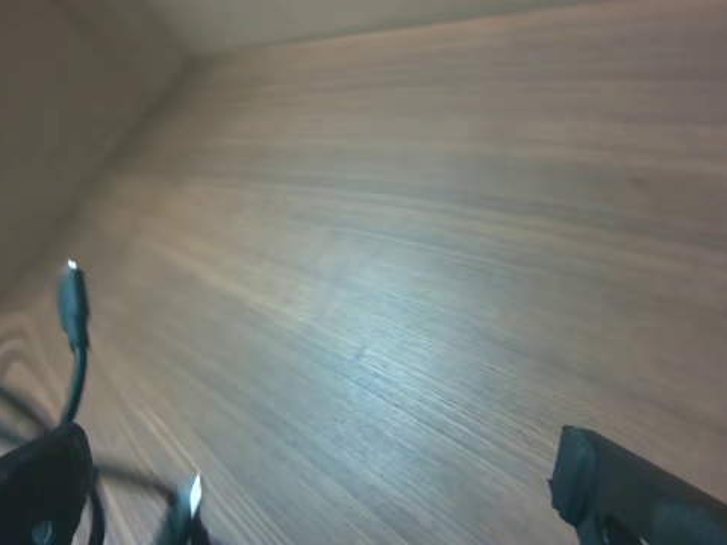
1. what is distance of pixel (x=377, y=345) to the camera
Use inches.
approximately 14.6 inches
2. Which of pixel (x=499, y=62) and pixel (x=365, y=374) is the camera farther from?
pixel (x=499, y=62)
3. Tell me how far into the scene pixel (x=117, y=141) sits, measured from the camera. Use inches.
approximately 34.3 inches
